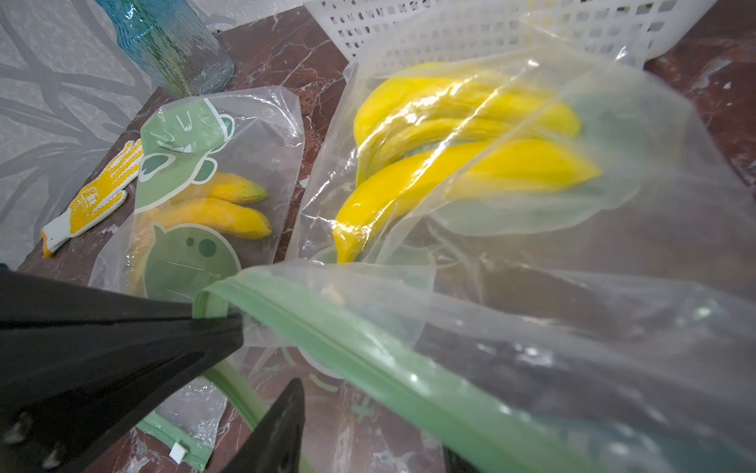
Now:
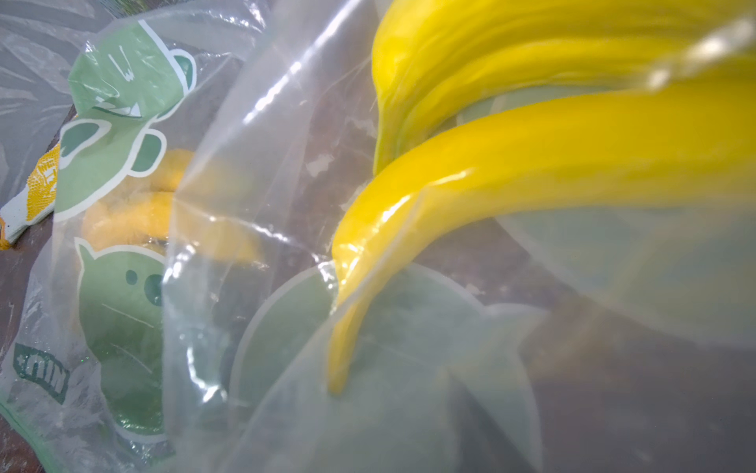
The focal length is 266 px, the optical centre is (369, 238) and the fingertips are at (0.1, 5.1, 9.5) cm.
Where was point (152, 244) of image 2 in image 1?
[204, 223]
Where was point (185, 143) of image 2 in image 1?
[225, 167]
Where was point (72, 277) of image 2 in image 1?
[144, 248]
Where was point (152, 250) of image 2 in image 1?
[205, 226]
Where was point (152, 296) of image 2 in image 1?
[203, 251]
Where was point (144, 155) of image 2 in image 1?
[202, 172]
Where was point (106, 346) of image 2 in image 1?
[163, 292]
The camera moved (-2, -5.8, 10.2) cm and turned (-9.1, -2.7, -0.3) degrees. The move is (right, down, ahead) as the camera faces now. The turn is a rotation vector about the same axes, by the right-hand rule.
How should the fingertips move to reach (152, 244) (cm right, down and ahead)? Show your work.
Same point in image 1: (204, 223)
Lens distortion: small
Corrected for the turn = (204, 223) rotated by (9.1, 2.7, 0.3) degrees = (218, 180)
Parallax in x = 218 - 152 = 66 px
Pixels from centre = 218 - 369 = -151 px
Depth = (focal length · move right - pixels from centre · move ahead) / parallax = (266 · (-2) - (-151) · 10.2) / 66 = (-532 - (-1540.2)) / 66 = 1008.2 / 66 = 15.3 cm
Right of the camera = (x - centre x) · depth / focal length = (152 - 369) · 15.3 / 266 = -12.5 cm
Down from the camera = (y - centre y) · depth / focal length = (244 - 238) · 15.3 / 266 = 0.3 cm
Offset = (right, down, depth) - fingertips = (-12.5, 0.3, 15.3) - (0.1, 5.1, 9.5) = (-12.6, -4.8, 5.8) cm
Would the fingertips close on that exact spot? no
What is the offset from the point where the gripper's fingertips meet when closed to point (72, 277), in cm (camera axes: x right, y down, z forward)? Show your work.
Same point in image 1: (144, 248)
Lens distortion: small
Corrected for the turn = (144, 248) rotated by (9.1, 2.7, 0.3) degrees = (163, 205)
Parallax in x = 163 - 72 = 91 px
Pixels from centre = 163 - 369 = -206 px
Depth = (focal length · move right - pixels from centre · move ahead) / parallax = (266 · (-2) - (-206) · 10.2) / 91 = (-532 - (-2101.2)) / 91 = 1569.2 / 91 = 17.2 cm
Right of the camera ≈ -19.3 cm
Down from the camera ≈ 2.4 cm
Offset = (right, down, depth) - fingertips = (-19.3, 2.4, 17.2) - (0.1, 5.1, 9.5) = (-19.4, -2.7, 7.7) cm
Would the fingertips close on that exact spot? no
